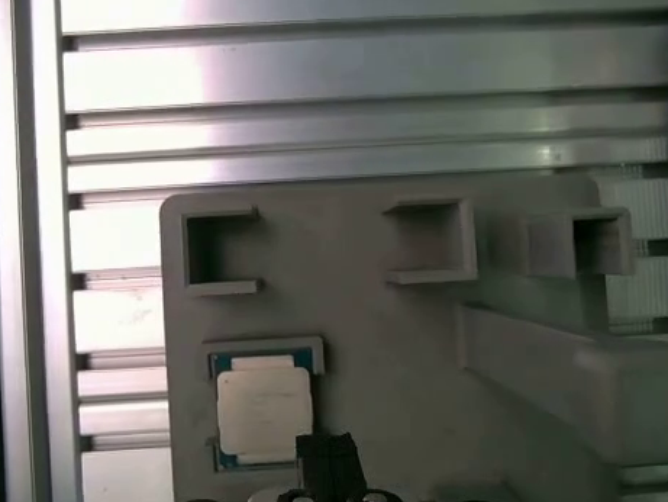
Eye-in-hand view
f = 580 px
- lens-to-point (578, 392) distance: 16.1 cm.
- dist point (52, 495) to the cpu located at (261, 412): 11.6 cm.
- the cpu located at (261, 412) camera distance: 26.3 cm.
